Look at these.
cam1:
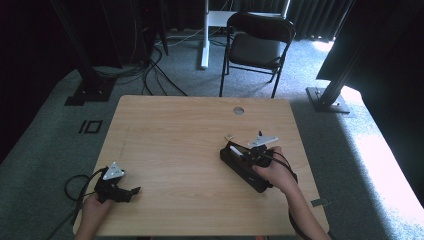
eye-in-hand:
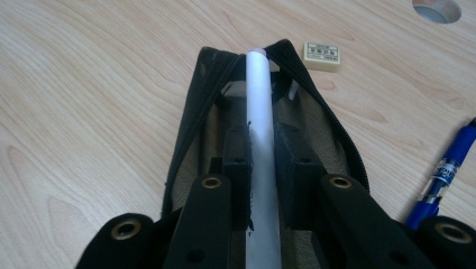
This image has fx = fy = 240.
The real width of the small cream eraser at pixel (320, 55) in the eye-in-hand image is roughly 0.03 meters.
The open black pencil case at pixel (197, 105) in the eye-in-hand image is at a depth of 0.13 meters.
